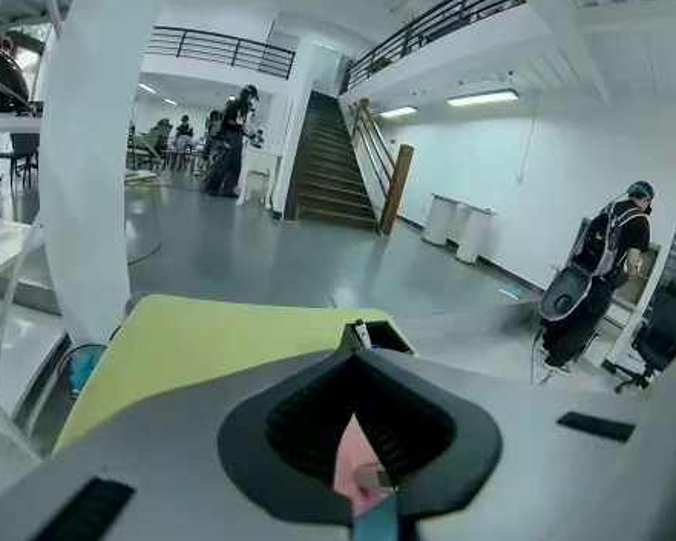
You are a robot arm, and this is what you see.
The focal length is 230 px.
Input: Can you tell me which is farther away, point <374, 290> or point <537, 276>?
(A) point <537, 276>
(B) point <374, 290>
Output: A
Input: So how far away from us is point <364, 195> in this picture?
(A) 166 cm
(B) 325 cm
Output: B
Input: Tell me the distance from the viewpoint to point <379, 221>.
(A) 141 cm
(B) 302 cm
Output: B
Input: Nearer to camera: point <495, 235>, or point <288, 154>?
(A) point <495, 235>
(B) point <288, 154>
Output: B
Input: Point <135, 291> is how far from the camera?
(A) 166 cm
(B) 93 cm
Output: B
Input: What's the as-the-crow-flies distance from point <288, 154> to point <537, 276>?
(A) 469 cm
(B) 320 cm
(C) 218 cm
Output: B
